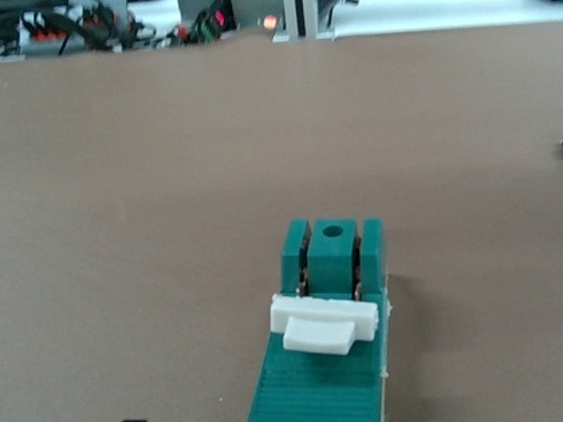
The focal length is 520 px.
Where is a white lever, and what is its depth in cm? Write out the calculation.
Position in the image: (326, 324)
Endpoints: (271, 322), (375, 330)
Apparent size = sqrt((375 - 271)^2 + (330 - 322)^2) = 104 px
Physical size ≈ 3.7 cm
Distance from the camera = focal length * physical size / apparent size = 520 * 3.7 / 104 = 18.5 cm
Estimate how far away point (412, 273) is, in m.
0.271
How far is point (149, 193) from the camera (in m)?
0.368
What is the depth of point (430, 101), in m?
0.471
